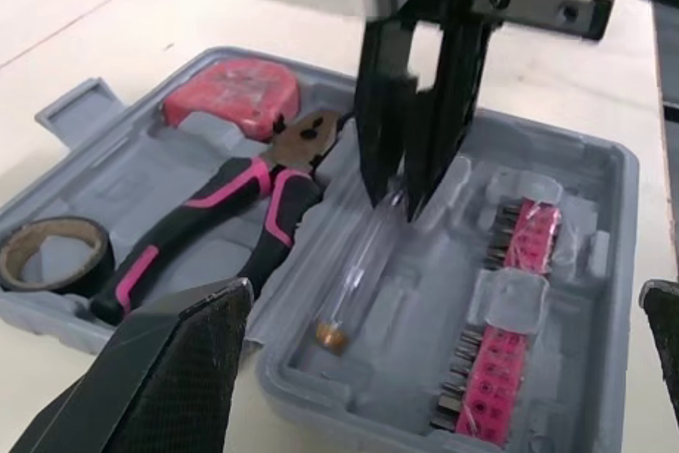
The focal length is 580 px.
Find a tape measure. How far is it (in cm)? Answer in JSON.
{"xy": [231, 95], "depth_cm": 30.0}
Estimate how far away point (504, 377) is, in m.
0.198
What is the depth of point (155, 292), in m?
0.220
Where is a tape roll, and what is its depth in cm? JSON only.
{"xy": [53, 254], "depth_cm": 22.6}
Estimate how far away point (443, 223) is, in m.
0.256
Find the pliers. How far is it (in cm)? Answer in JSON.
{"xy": [222, 217], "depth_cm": 24.8}
